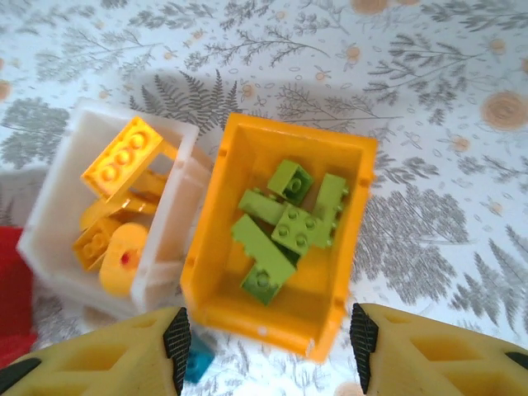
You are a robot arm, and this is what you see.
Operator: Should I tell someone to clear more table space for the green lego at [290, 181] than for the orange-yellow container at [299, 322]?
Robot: no
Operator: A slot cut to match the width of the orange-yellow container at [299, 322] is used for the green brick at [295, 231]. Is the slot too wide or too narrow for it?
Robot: too wide
